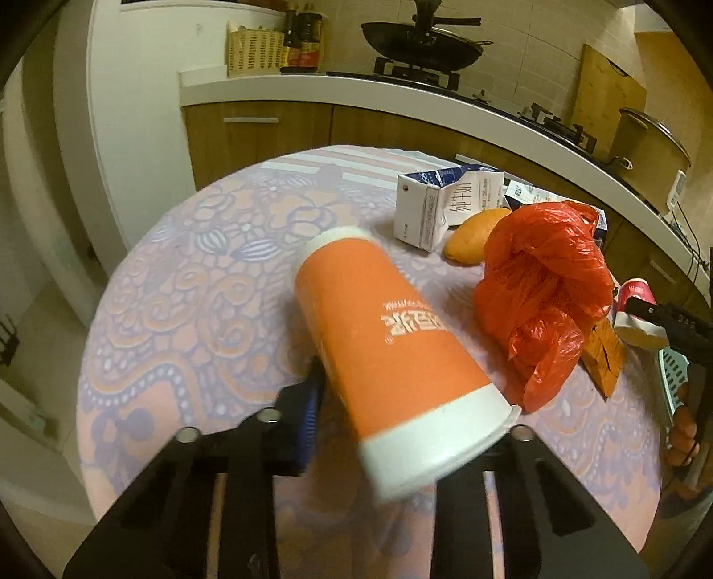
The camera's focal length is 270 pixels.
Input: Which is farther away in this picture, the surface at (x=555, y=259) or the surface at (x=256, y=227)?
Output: the surface at (x=256, y=227)
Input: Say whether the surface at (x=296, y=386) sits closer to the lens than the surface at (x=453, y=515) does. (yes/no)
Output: no
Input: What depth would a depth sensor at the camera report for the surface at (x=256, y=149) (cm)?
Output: 49.6 cm
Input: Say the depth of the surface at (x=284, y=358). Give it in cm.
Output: 14.1 cm
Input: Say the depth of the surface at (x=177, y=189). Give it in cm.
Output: 55.3 cm
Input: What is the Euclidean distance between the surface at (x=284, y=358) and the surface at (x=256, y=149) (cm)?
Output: 52.5 cm
